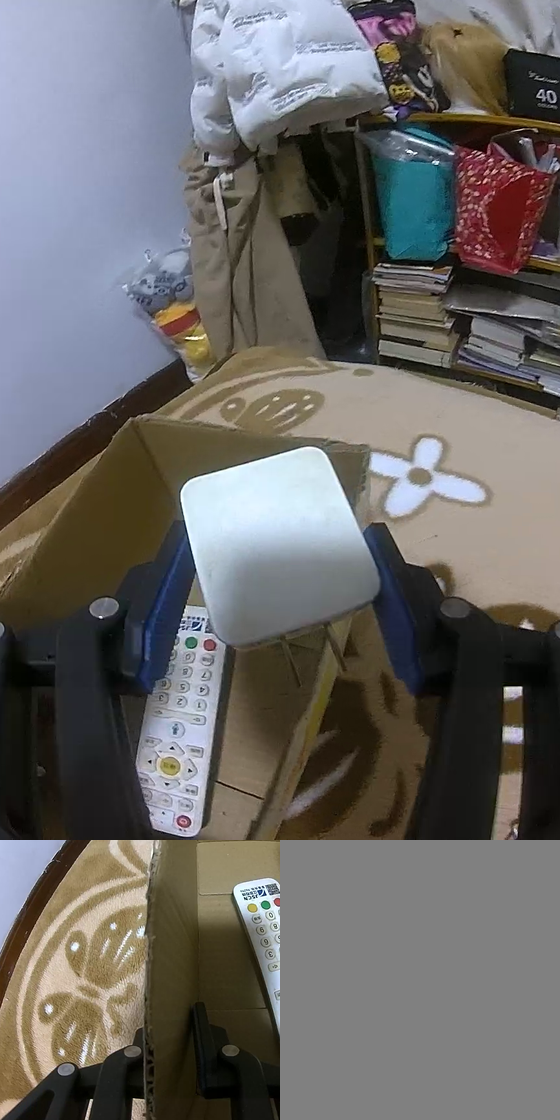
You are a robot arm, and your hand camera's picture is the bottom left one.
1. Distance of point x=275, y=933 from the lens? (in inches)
5.1 in.
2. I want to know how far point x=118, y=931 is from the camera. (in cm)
21.8 cm.
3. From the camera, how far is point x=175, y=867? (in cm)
8.9 cm.
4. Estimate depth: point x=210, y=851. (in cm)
17.6 cm.
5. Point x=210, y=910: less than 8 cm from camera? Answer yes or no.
No.
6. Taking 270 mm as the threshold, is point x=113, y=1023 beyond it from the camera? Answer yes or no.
No.
